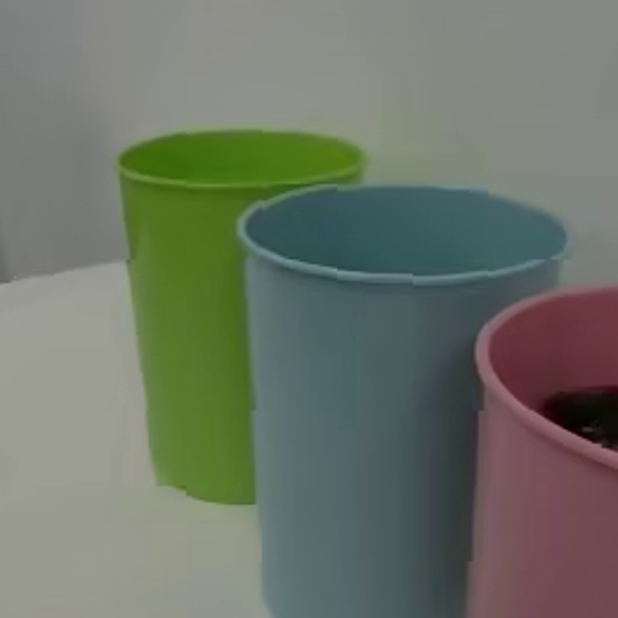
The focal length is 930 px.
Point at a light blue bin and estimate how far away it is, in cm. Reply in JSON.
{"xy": [364, 380], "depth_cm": 41.6}
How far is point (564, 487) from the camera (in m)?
0.277
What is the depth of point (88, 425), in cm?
73.9
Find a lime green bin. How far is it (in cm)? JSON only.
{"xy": [187, 272], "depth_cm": 56.4}
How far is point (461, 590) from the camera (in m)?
0.474
